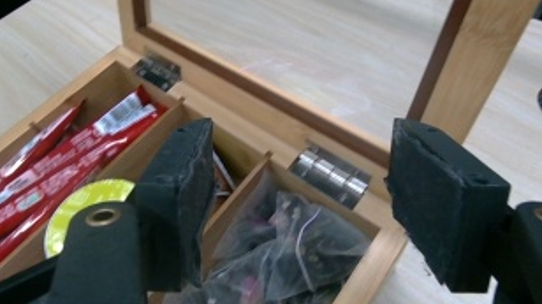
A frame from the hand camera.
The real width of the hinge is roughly 1.9 centimeters.
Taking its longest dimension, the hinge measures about 3.8 centimeters.
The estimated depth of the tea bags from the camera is 18.1 centimeters.
